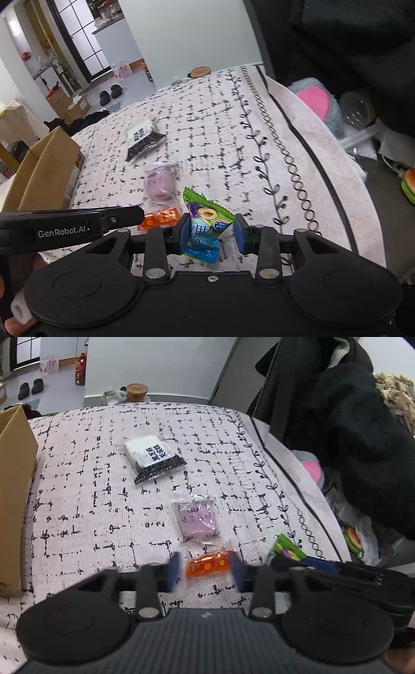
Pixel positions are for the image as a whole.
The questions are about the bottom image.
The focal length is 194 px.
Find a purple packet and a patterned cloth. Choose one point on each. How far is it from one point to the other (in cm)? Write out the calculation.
Purple packet: pixel (198, 520), depth ~ 20.4 cm
Patterned cloth: pixel (86, 503), depth ~ 19.2 cm
Gap in the image plane ~ 13.1 cm
Depth gap = 20.4 - 19.2 = 1.2 cm
Straight-line distance = sqrt(gap in the image plane**2 + depth gap**2) = sqrt(13.1**2 + 1.2**2) = 13.2 cm
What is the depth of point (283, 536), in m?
0.180
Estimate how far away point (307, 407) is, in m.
0.284
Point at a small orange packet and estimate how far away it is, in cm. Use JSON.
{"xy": [208, 565], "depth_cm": 18.5}
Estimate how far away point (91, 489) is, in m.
0.202
